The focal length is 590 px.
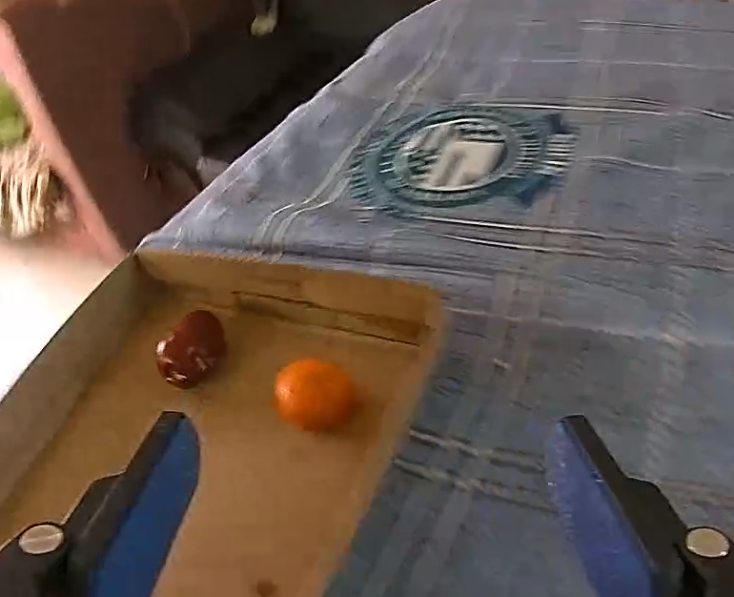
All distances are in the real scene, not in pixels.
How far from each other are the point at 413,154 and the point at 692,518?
0.30m

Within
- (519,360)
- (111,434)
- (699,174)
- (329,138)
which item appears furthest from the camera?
(329,138)

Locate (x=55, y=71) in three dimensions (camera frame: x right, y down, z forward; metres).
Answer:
(-0.773, -0.552, 1.224)

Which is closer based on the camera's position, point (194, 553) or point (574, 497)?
point (574, 497)

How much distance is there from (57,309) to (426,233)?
1753 mm

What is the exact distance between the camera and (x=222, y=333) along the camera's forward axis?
1.008 feet

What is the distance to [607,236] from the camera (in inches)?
11.88

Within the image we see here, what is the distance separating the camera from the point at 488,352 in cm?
27.0

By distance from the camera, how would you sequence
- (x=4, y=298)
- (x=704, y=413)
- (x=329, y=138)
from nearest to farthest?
(x=704, y=413), (x=329, y=138), (x=4, y=298)

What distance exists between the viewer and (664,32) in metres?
0.45

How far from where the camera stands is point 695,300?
0.827 ft

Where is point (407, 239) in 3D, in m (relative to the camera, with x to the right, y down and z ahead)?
(0.024, -0.034, 0.340)

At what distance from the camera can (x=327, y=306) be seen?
293 mm

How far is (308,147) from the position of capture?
0.44 metres

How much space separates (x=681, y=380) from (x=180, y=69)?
148.5 centimetres

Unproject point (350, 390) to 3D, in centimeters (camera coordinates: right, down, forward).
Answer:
(-0.7, 4.0, 25.5)

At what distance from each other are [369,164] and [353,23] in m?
1.18

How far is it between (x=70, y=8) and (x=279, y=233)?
4.124ft

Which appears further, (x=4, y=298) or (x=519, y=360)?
(x=4, y=298)

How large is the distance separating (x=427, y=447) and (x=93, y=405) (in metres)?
0.19

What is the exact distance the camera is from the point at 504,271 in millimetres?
302

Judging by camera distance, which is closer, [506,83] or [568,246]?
[568,246]

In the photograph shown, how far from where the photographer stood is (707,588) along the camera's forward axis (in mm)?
63
